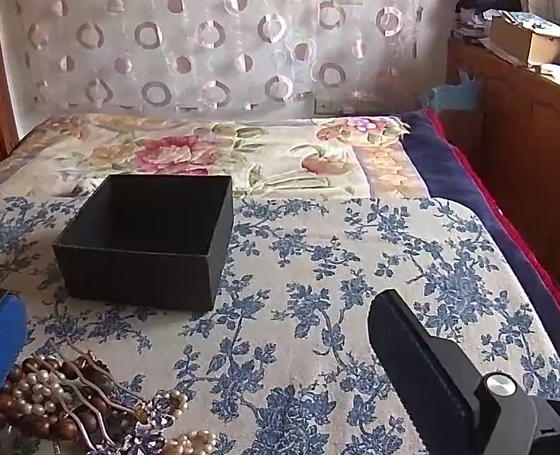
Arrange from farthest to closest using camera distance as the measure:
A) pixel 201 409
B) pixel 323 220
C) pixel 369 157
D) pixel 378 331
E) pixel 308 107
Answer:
pixel 308 107 → pixel 369 157 → pixel 323 220 → pixel 201 409 → pixel 378 331

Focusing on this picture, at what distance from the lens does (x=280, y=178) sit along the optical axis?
3.750ft

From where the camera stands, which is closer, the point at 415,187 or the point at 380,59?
the point at 415,187

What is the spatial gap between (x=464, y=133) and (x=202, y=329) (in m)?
1.796

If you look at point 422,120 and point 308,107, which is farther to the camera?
point 308,107

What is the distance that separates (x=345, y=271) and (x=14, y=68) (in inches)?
93.67

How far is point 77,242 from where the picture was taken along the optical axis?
33.3 centimetres

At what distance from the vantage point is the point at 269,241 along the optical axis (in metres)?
0.408

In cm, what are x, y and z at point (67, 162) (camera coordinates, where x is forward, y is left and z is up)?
(117.3, 65.1, 19.5)

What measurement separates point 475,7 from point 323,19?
81.0 cm

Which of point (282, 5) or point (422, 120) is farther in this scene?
point (282, 5)

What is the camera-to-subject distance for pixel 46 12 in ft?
5.855

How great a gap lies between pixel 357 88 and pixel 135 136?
124.9 centimetres

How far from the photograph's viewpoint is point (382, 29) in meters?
1.954

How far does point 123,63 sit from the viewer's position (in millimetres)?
1988

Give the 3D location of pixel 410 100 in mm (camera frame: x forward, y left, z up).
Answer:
(2163, -736, 664)

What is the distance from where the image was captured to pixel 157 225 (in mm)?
408

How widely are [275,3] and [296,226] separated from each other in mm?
1829

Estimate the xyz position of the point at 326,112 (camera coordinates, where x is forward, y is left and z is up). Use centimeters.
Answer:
(220.7, -26.2, 60.6)

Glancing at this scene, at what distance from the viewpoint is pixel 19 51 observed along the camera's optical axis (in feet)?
6.165

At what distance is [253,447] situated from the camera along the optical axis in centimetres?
23.0

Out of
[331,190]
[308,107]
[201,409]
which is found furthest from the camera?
[308,107]

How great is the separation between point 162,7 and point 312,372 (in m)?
2.065
